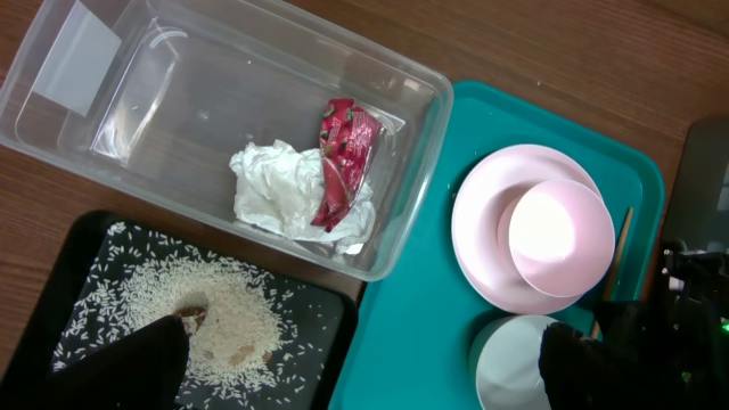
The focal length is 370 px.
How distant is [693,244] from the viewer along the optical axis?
0.41 metres

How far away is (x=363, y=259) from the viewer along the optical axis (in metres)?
0.38

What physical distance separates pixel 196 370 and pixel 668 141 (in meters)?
0.61

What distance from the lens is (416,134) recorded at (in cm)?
39.9

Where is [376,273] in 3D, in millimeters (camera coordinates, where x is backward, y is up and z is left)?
(-339, -62, -10)

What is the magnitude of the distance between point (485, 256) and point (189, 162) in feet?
1.07

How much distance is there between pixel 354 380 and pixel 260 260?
0.522 feet

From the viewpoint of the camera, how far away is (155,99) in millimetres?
371

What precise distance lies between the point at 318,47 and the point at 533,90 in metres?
0.26

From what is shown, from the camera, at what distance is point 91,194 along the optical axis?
0.36m

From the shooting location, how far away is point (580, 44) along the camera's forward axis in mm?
453

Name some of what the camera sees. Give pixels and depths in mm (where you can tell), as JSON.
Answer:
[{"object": "napkin", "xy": [275, 188], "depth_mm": 339}, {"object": "black tray", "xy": [309, 376], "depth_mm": 378}, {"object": "red wrapper", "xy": [343, 161], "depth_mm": 351}, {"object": "clear tub", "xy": [172, 104]}]

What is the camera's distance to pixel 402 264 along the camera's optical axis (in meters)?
0.40

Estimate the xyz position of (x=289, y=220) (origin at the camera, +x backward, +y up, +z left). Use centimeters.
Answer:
(-33.6, -1.3, 6.9)

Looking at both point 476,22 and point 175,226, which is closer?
point 175,226

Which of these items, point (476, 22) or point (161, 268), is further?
point (476, 22)

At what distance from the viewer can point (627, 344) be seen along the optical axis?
32.2 centimetres

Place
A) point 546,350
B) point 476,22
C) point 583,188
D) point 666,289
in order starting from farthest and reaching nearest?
point 476,22 > point 583,188 > point 666,289 > point 546,350
